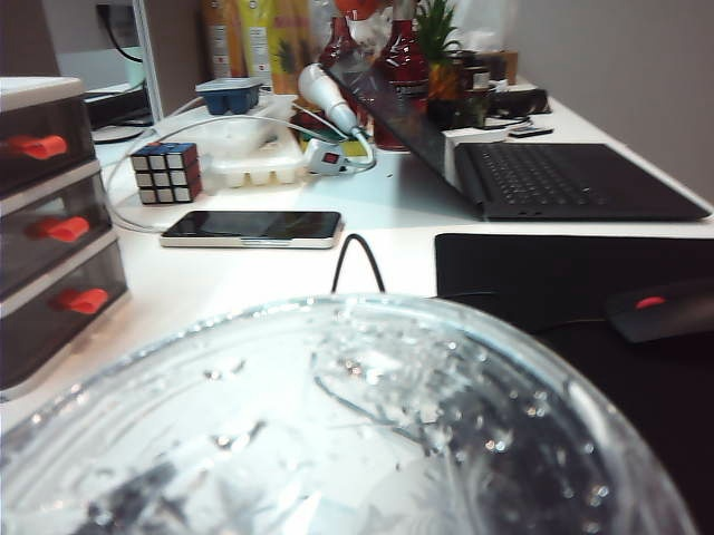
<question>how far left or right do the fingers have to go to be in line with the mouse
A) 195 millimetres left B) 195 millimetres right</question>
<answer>B)</answer>
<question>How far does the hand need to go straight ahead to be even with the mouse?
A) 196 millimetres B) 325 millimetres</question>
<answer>A)</answer>
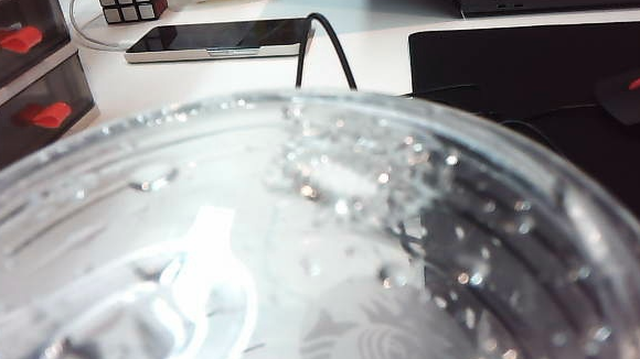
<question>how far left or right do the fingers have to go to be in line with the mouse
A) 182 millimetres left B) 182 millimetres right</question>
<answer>B)</answer>
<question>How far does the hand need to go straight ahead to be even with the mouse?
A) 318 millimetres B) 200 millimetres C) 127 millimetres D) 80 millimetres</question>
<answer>B)</answer>
